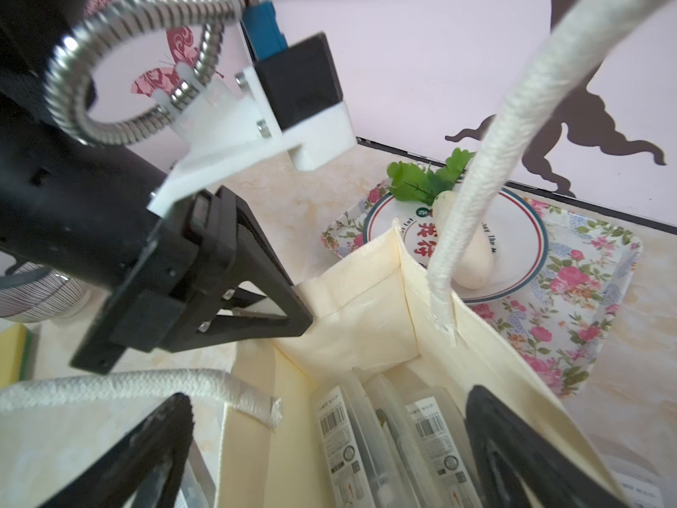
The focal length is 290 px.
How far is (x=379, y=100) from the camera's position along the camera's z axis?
20.78 inches

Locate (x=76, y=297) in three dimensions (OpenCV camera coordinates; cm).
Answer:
(-35.8, 5.5, 37.9)

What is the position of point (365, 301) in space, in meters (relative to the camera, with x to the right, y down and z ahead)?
(0.019, 0.032, 0.208)

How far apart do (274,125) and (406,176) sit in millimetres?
322

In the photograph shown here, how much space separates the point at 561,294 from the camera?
0.966 feet

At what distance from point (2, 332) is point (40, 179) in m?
0.454

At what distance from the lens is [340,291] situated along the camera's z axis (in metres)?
0.200

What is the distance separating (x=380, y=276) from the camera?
201 millimetres

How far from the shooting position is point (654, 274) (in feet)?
0.972

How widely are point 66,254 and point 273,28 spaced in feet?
0.385

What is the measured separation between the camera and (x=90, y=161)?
0.109 meters

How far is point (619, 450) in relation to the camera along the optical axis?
0.712 ft

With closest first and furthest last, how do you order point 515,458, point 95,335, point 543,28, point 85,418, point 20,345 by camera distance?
point 515,458 → point 95,335 → point 85,418 → point 543,28 → point 20,345

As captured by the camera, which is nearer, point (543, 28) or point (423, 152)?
point (543, 28)

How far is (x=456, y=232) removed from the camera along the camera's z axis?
110mm

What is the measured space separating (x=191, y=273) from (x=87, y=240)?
0.041m

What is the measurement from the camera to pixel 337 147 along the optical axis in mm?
133

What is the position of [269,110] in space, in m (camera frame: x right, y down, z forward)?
(-0.029, -0.055, 0.115)

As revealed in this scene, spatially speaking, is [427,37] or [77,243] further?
[427,37]

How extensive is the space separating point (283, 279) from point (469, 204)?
0.352ft

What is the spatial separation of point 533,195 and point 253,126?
40.4cm

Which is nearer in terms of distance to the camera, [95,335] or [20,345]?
[95,335]

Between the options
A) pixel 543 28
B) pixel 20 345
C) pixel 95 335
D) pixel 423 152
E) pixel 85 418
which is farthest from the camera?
pixel 423 152
